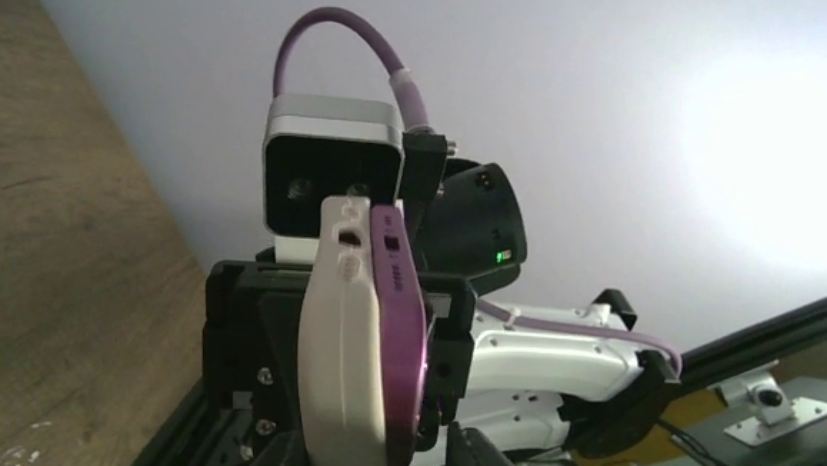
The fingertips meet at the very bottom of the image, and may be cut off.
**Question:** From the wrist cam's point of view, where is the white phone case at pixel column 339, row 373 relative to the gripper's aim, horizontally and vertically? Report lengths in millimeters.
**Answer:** The sideways and vertical offset from the gripper's axis to the white phone case is 6 millimetres left and 19 millimetres up.

